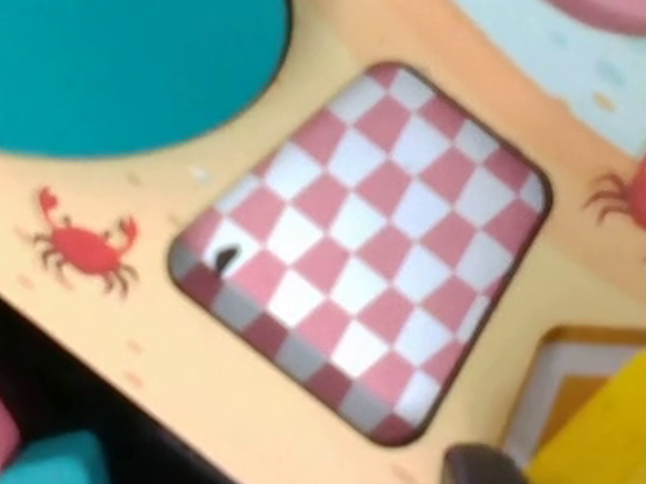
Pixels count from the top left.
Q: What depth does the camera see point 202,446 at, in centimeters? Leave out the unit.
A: 12.8
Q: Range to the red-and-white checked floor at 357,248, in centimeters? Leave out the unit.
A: 12.9
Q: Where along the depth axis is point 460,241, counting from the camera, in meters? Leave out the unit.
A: 0.130
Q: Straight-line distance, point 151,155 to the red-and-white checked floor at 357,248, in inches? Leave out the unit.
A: 1.0
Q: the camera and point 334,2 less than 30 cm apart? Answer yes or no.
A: Yes.
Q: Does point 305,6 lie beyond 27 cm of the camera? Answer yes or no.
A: No.
